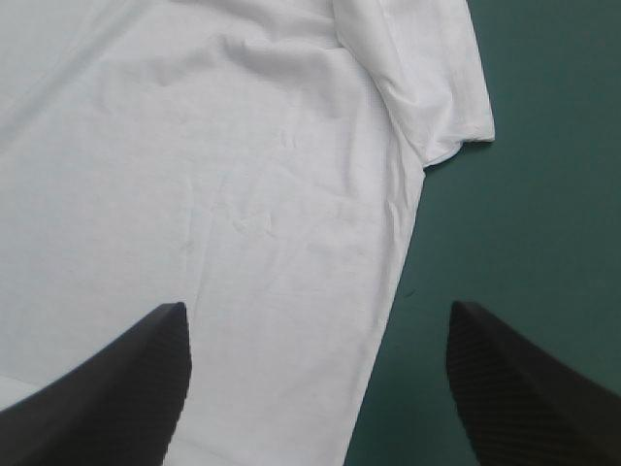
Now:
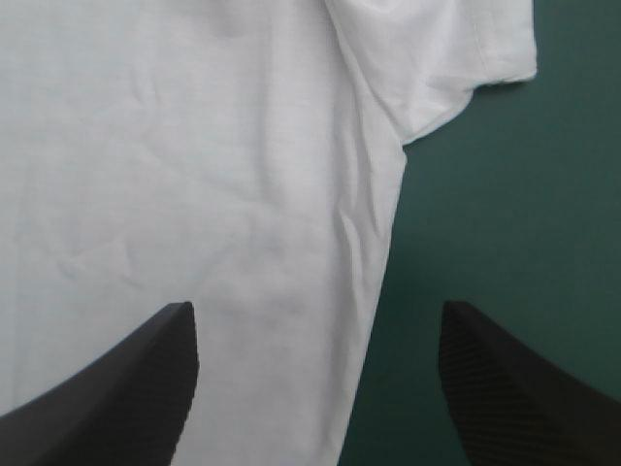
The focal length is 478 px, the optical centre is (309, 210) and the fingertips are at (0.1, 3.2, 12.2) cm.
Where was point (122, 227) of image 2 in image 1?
[270, 206]
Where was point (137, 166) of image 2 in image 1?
[281, 177]
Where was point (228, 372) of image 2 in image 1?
[321, 285]
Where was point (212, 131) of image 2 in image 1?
[322, 161]
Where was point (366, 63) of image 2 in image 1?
[404, 127]
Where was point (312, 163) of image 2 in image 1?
[374, 177]
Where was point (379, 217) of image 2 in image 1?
[409, 200]
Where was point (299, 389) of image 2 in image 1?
[361, 295]
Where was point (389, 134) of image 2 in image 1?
[415, 160]
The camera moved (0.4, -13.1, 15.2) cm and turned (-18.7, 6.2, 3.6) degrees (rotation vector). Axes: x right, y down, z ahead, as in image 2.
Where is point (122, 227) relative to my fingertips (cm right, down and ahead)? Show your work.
In image 1: (270, 206)
Lens distortion: small
Without the rotation = (270, 206) rotated by (18.7, -6.2, -3.6) degrees = (208, 47)
Shift in y = 47 - 227 = -180 px
Pixels from centre = 47 - 210 = -163 px
Depth = (focal length * move down - pixels from centre * move ahead) / shift = (478 * (-13.1) - (-163) * 15.2) / (-180) = (-6261.8 - (-2477.6)) / (-180) = -3784.2 / (-180) = 21.0 cm
Right of the camera = (x - centre x) * depth / focal length = (122 - 309) * 21.0 / 478 = -8.2 cm
Down from the camera = (y - centre y) * depth / focal length = (227 - 210) * 21.0 / 478 = 0.7 cm
Offset = (right, down, depth) - fingertips = (-8.2, 0.7, 21.0) - (0.1, 3.2, 12.2) = (-8.3, -2.5, 8.8) cm
Between the fingers? no
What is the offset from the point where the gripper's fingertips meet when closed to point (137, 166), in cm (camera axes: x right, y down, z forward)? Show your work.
In image 1: (281, 177)
Lens distortion: small
Without the rotation = (281, 177) rotated by (18.7, -6.2, -3.6) degrees = (216, 13)
Shift in y = 13 - 166 = -153 px
Pixels from centre = 13 - 210 = -197 px
Depth = (focal length * move down - pixels from centre * move ahead) / shift = (478 * (-13.1) - (-197) * 15.2) / (-153) = (-6261.8 - (-2994.4)) / (-153) = -3267.4 / (-153) = 21.4 cm
Right of the camera = (x - centre x) * depth / focal length = (137 - 309) * 21.4 / 478 = -7.7 cm
Down from the camera = (y - centre y) * depth / focal length = (166 - 210) * 21.4 / 478 = -2.0 cm
Offset = (right, down, depth) - fingertips = (-7.7, -2.0, 21.4) - (0.1, 3.2, 12.2) = (-7.8, -5.2, 9.2) cm
Between the fingers? no
